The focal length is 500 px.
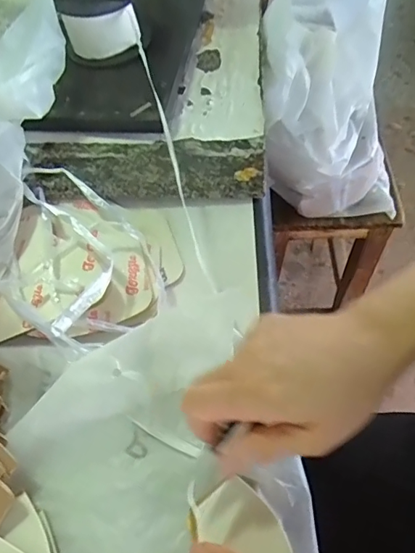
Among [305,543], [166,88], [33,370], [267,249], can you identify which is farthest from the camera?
[166,88]

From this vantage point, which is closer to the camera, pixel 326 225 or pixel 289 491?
pixel 289 491

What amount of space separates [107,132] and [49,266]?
0.555ft

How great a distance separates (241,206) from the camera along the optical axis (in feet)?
1.571

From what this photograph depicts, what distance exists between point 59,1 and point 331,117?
35.0cm

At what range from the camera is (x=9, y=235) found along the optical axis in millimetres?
428

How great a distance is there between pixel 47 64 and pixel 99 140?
84 millimetres

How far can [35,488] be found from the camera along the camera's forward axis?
32.3cm

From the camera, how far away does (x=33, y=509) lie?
0.312 metres

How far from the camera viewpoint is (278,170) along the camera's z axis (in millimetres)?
704

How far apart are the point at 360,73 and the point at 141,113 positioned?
33.3 centimetres

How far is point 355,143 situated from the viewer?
726mm

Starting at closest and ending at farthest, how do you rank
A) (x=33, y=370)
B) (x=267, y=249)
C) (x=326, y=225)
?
(x=33, y=370)
(x=267, y=249)
(x=326, y=225)

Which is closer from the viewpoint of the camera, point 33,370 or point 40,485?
point 40,485

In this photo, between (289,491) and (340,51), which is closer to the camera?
(289,491)

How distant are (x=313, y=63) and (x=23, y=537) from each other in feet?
1.897

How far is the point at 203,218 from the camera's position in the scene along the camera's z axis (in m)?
0.484

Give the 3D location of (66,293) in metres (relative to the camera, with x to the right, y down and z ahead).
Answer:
(-0.113, 0.013, 0.397)

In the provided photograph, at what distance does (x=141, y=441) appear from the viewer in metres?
0.339

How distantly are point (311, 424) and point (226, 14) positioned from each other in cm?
54.8

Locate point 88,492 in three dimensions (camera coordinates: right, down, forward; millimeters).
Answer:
(-78, 141, 322)

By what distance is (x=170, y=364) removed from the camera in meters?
0.360

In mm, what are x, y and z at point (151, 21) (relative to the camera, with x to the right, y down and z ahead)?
(-63, -288, 567)
